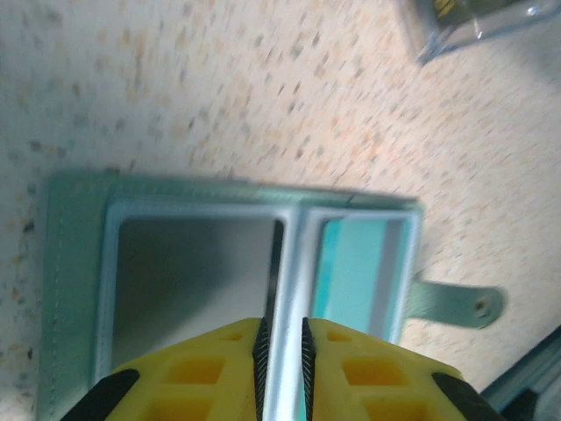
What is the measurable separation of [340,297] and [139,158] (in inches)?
3.60

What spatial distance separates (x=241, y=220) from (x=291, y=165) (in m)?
0.030

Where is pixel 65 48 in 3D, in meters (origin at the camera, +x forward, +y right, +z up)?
(0.078, -0.050, 0.037)

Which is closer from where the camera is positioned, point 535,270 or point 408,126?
point 408,126

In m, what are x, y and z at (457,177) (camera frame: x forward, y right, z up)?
(0.193, 0.101, 0.018)

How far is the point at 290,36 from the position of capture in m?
0.113

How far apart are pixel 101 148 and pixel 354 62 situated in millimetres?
96

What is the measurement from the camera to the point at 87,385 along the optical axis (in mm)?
92

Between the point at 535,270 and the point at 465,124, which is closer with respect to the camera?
the point at 465,124

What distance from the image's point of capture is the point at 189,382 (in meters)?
0.069

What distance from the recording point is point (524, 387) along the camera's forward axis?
0.355 metres

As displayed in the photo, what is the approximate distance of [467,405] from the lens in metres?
0.053

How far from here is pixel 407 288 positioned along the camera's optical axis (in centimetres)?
16.6

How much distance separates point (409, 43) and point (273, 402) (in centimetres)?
15.8

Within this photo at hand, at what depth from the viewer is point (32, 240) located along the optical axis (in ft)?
0.268

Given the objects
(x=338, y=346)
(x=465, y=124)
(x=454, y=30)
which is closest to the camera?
(x=338, y=346)

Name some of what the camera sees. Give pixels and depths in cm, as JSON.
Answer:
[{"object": "teal credit card", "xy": [355, 272], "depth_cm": 14.0}]

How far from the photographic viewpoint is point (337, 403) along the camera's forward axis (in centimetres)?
5.4
